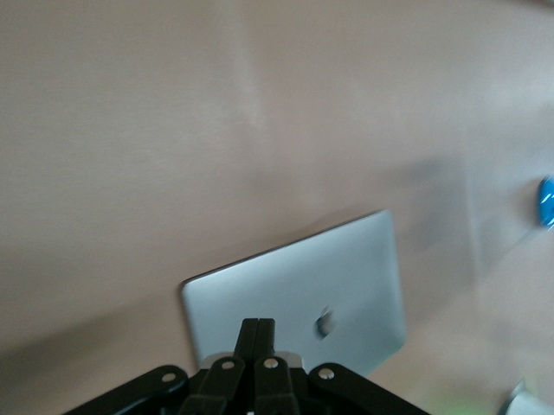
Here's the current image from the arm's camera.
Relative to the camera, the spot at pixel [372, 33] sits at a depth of forty-seven centimetres.
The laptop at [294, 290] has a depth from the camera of thirty-eight centimetres.
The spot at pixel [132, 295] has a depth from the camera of twenty-nine centimetres.
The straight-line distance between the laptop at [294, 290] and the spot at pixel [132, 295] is seventeen centimetres.
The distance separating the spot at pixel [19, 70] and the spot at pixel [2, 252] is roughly thirteen centimetres.
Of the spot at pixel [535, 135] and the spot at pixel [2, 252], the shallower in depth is the spot at pixel [2, 252].
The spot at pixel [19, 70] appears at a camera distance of twenty-four centimetres.
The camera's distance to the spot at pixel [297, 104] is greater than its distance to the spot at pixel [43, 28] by fourteen centimetres.
